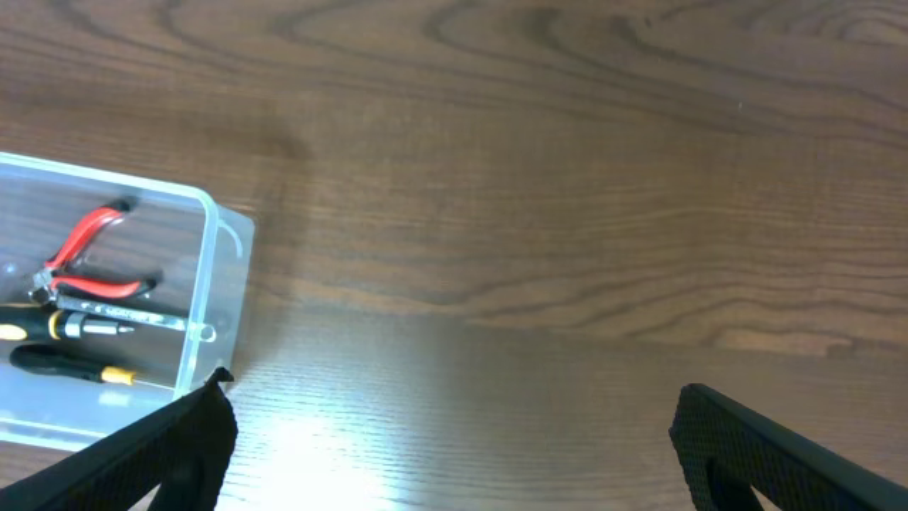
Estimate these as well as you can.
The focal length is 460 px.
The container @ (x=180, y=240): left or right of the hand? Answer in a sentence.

To center on the container @ (x=180, y=240), the arm must translate left.

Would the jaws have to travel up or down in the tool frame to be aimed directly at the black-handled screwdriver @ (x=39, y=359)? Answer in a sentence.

To aim directly at the black-handled screwdriver @ (x=39, y=359), the end effector must shift, in its own frame, down.

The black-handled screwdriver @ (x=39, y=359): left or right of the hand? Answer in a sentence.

To center on the black-handled screwdriver @ (x=39, y=359), the arm must translate left.

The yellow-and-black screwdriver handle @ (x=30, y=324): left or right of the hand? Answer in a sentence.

To center on the yellow-and-black screwdriver handle @ (x=30, y=324), the arm must translate left.

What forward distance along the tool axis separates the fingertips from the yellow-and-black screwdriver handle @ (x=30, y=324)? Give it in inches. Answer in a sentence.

Only counting the approach direction, the yellow-and-black screwdriver handle @ (x=30, y=324) is forward of the fingertip plane by 9.6 inches.

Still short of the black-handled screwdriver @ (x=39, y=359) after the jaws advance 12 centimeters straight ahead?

Yes.

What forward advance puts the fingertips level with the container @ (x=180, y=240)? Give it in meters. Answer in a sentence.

Looking down the gripper's axis, the fingertips are behind the container @ (x=180, y=240) by 0.299 meters.

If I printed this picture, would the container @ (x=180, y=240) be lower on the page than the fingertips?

No.

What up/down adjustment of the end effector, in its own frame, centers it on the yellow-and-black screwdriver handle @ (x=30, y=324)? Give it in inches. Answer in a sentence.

In the gripper frame, the vertical correction needed to align with the yellow-and-black screwdriver handle @ (x=30, y=324) is 5.4 inches down.

